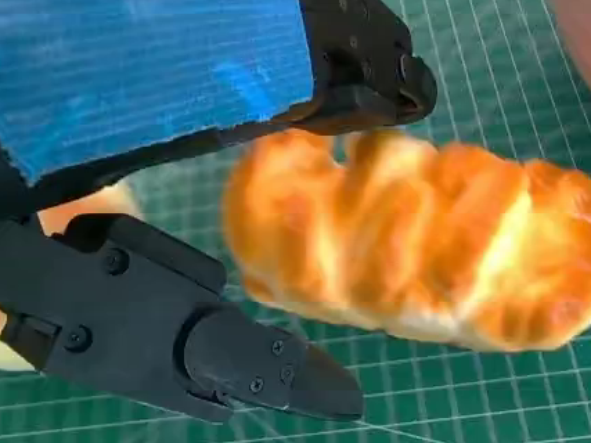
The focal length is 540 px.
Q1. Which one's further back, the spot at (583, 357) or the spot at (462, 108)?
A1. The spot at (462, 108)

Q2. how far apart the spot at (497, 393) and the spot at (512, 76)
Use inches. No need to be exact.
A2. ~5 inches

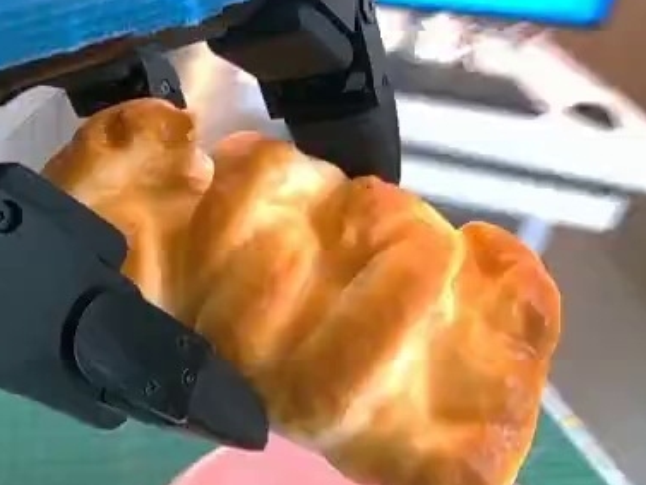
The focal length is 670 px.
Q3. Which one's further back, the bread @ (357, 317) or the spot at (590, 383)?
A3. The spot at (590, 383)

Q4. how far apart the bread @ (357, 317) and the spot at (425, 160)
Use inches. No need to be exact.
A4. ~37 inches

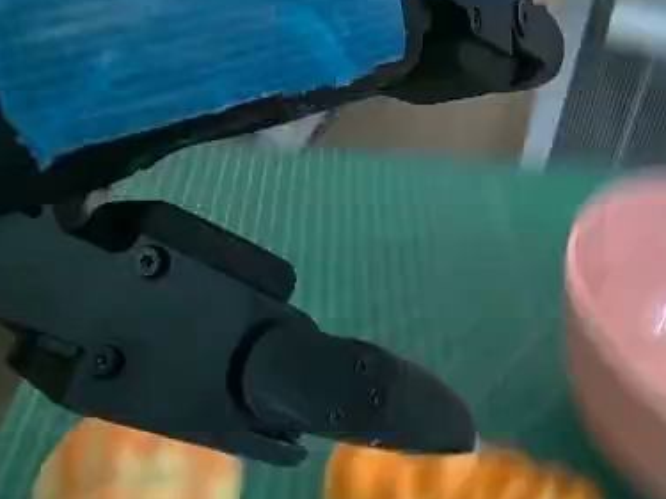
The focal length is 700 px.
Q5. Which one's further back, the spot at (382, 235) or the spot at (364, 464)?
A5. The spot at (382, 235)

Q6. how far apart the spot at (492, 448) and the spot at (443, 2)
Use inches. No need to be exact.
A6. ~10 inches

